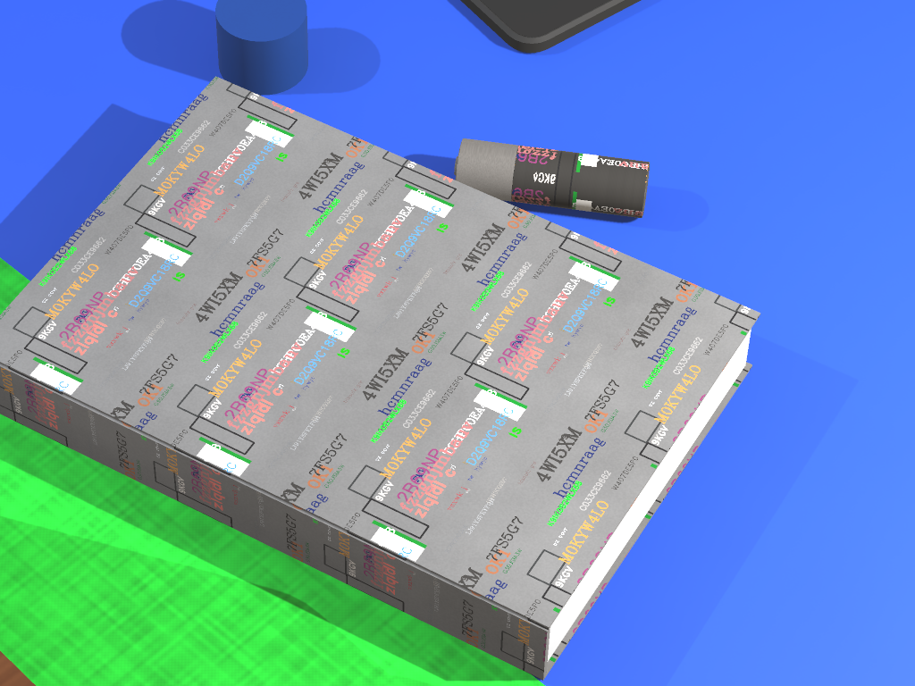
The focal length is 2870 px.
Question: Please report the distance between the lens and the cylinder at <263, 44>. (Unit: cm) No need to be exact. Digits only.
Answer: 108

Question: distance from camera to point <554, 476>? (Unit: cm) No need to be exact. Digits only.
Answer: 95

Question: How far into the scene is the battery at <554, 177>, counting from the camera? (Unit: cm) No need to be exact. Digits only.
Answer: 105

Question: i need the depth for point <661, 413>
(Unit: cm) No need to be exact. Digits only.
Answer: 97

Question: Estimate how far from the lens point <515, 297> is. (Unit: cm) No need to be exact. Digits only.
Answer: 100

